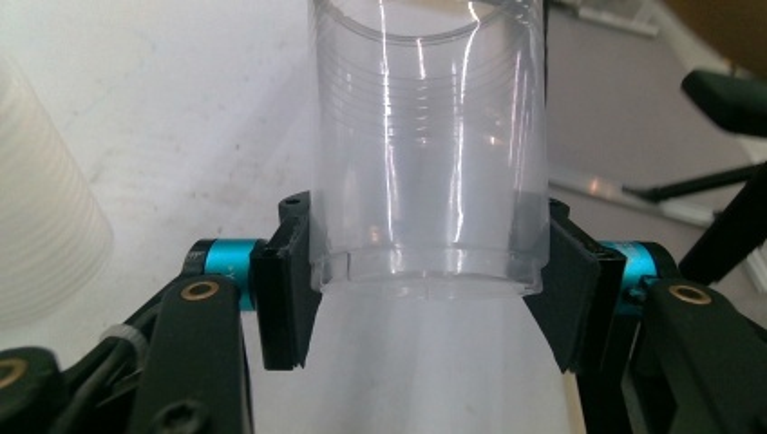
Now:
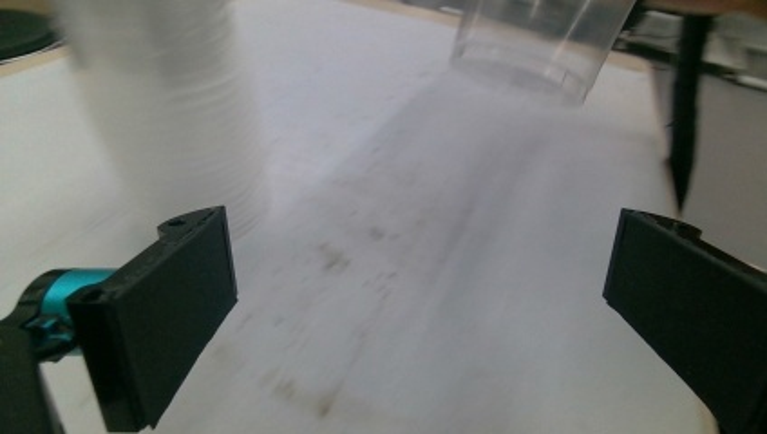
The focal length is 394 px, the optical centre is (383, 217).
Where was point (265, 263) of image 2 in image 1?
[117, 315]
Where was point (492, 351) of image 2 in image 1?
[383, 357]
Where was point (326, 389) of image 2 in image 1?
out of view
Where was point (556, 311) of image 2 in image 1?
[437, 300]
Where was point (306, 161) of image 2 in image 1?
[154, 174]
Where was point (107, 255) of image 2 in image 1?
out of view
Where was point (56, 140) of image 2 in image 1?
out of view
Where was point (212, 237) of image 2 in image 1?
on the gripper
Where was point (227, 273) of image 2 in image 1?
on the gripper
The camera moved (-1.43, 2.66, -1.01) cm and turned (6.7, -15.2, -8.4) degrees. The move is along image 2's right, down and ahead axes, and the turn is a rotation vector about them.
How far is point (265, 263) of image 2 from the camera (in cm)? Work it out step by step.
Same point in image 1: (117, 315)
Lens distortion: small
With the camera's turn undone = (117, 315) rotated by (-6.7, 15.2, 8.4) degrees = (231, 320)
Parallax in y = 320 - 263 = 57 px
Pixels from centre = 320 - 217 = 103 px
Depth = (focal length * move down - pixels from centre * move ahead) / parallax = (394 * 2.66 - 103 * (-1.01)) / 57 = (1048.04 - (-104.03)) / 57 = 1152.07 / 57 = 20.2 cm
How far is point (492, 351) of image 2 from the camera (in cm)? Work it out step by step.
Same point in image 1: (383, 357)
Lens distortion: small
With the camera's turn undone = (383, 357) rotated by (-6.7, 15.2, 8.4) degrees = (466, 423)
Parallax in y = 423 - 351 = 72 px
Pixels from centre = 423 - 217 = 206 px
Depth = (focal length * move down - pixels from centre * move ahead) / parallax = (394 * 2.66 - 206 * (-1.01)) / 72 = (1048.04 - (-208.06)) / 72 = 1256.1 / 72 = 17.4 cm
